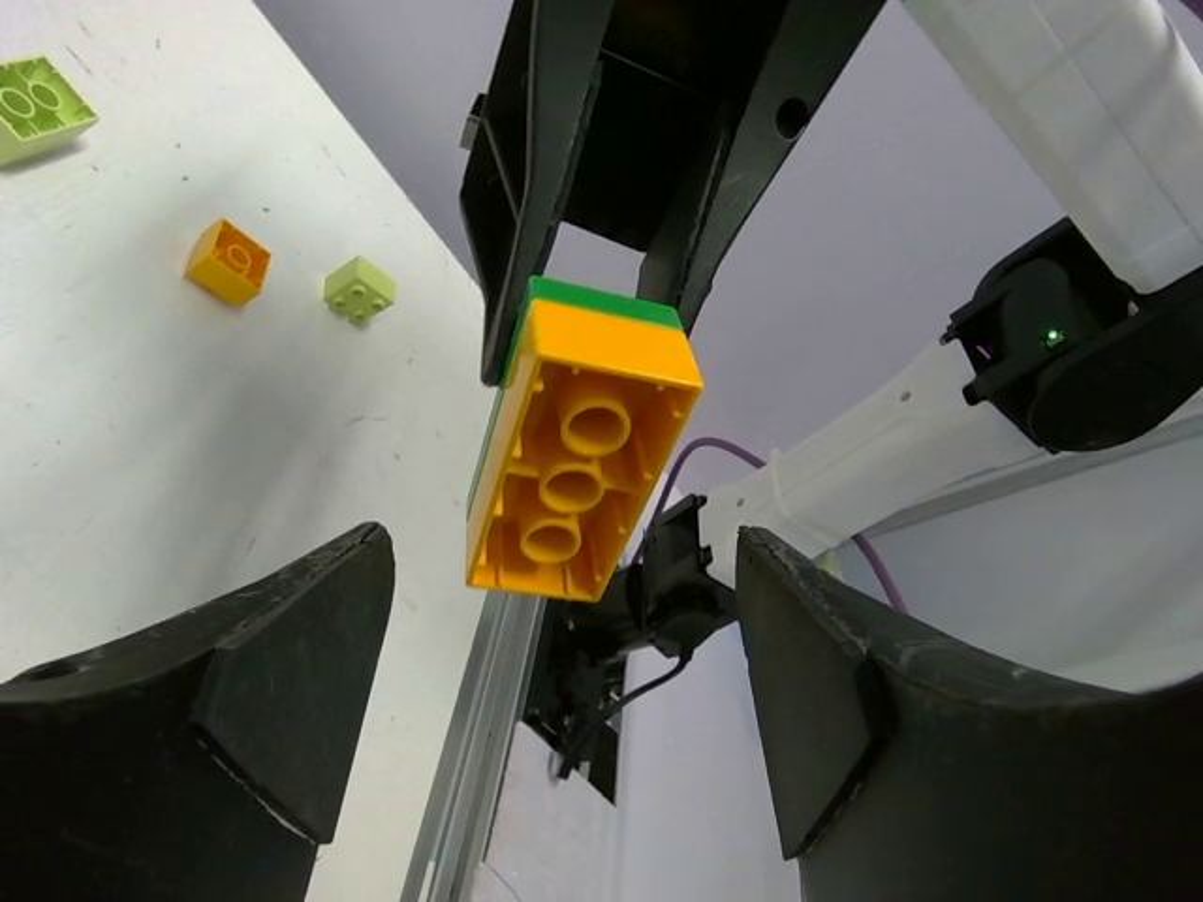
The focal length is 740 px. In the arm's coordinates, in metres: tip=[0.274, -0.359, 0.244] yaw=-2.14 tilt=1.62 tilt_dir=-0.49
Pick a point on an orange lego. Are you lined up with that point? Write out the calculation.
Orange lego: pixel (604, 376)
Where the gripper would land if it went straight down: (495, 569)
Gap right in the image ≈ -0.021 m, after correcting for the viewing angle (in raw pixels, the point is right of the landing spot)
Gap up in the image ≈ 0.014 m
Image right, in the arm's axes = (cos(yaw), sin(yaw)) = (cos(-2.14), sin(-2.14)) = (-0.539, -0.842)
Image up, in the arm's axes = (-sin(yaw), cos(yaw)) = (0.842, -0.539)
Move = gap right × image right + gap up × image up = -0.021 × (-0.539, -0.842) + 0.014 × (0.842, -0.539) = (0.023, 0.010) m
Target = tip + move = (0.274, -0.359) + (0.023, 0.010) = (0.297, -0.349) m
Length of the move = √(0.023² + 0.010²) = 0.025 m
Lined up (within 0.02 m)? 0.025 ≥ 0.02, so no
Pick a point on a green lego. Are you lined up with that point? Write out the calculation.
Green lego: pixel (44, 113)
Where the gripper would land if it went straight down: (495, 569)
Gap right in the image ≈ -0.132 m
Gap up in the image ≈ 0.245 m
Image right, in the arm's axes = (cos(yaw), sin(yaw)) = (cos(-2.14), sin(-2.14)) = (-0.539, -0.842)
Image up, in the arm's axes = (-sin(yaw), cos(yaw)) = (0.842, -0.539)
Move = gap right × image right + gap up × image up = -0.132 × (-0.539, -0.842) + 0.245 × (0.842, -0.539) = (0.277, -0.021) m
Target = tip + move = (0.274, -0.359) + (0.277, -0.021) = (0.551, -0.380) m
Length of the move = √(0.277² + (-0.021)²) = 0.278 m
Lined up (within 0.02 m)? 0.278 ≥ 0.02, so no
